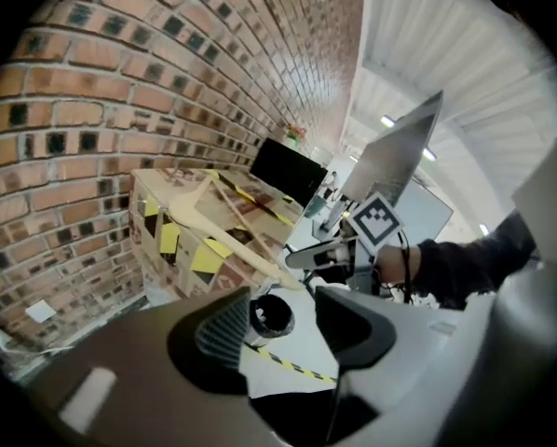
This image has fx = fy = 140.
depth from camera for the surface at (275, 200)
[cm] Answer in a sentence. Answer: The range from the camera to the surface at (275, 200) is 61.8 cm.
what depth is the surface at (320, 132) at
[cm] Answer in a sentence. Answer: The surface at (320, 132) is at a depth of 163.1 cm.
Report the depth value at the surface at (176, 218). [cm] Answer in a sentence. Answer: The surface at (176, 218) lies at roughly 20.9 cm from the camera.
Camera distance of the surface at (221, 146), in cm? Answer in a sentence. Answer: From the lens, the surface at (221, 146) is about 51.5 cm away.
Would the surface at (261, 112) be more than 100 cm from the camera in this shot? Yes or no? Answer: no
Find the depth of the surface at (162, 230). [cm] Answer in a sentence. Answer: Judging by eye, the surface at (162, 230) is 23.1 cm from the camera.
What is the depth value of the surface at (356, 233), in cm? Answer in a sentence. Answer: The surface at (356, 233) appears at a camera distance of 17.3 cm.
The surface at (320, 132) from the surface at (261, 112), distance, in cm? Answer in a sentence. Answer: Measured in 3D, the distance from the surface at (320, 132) to the surface at (261, 112) is 142.6 cm.
